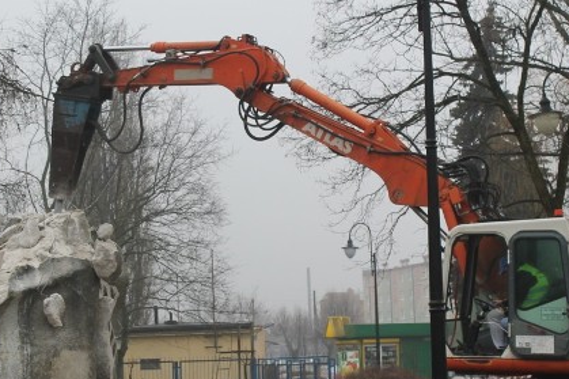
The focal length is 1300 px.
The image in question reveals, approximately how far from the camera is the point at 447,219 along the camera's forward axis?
1653cm

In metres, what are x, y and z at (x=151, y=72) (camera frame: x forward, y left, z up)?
(18.00, 1.84, 1.62)

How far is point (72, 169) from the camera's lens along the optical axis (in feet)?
58.3

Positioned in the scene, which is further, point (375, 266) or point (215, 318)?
point (215, 318)

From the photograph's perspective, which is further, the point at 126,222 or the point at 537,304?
the point at 126,222

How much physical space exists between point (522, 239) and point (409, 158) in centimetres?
246

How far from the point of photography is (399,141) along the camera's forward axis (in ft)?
56.0

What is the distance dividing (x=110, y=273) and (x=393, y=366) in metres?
20.4

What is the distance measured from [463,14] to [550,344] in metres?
8.46

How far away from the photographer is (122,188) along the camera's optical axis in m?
40.7

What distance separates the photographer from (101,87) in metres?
17.9

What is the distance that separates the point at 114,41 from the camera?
4034 centimetres

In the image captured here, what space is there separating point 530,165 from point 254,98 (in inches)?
224

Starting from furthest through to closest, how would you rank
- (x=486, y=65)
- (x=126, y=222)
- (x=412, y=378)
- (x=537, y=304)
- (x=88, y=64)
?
1. (x=126, y=222)
2. (x=412, y=378)
3. (x=486, y=65)
4. (x=88, y=64)
5. (x=537, y=304)

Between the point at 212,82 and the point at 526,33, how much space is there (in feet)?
20.0

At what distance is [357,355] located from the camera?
143 ft

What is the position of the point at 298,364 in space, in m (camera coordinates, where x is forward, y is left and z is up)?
(52.96, -0.55, -7.12)

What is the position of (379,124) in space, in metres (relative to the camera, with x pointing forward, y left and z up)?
(17.03, -1.23, 0.85)

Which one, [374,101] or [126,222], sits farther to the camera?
[126,222]

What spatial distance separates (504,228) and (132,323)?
3271 cm

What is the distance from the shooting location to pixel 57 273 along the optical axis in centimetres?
1725

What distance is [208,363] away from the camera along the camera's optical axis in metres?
47.4

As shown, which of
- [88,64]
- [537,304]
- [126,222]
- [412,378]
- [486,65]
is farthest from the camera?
[126,222]
